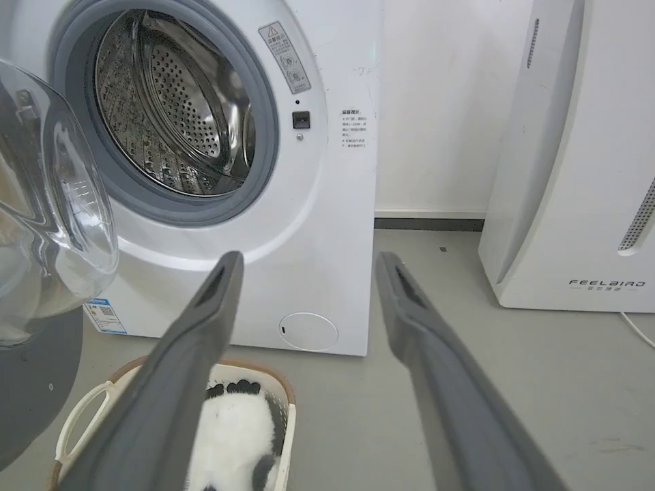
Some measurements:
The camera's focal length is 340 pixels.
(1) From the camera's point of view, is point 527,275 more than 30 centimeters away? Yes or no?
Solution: Yes.
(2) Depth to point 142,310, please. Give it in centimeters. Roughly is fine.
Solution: Its depth is about 67 centimeters.
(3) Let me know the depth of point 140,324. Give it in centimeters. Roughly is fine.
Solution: It's about 70 centimeters away.
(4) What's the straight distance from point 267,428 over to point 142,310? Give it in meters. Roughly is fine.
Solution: About 0.38 meters apart.
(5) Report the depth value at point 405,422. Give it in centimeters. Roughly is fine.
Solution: Around 60 centimeters.
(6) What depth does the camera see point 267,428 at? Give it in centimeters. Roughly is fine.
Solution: It's 47 centimeters away.
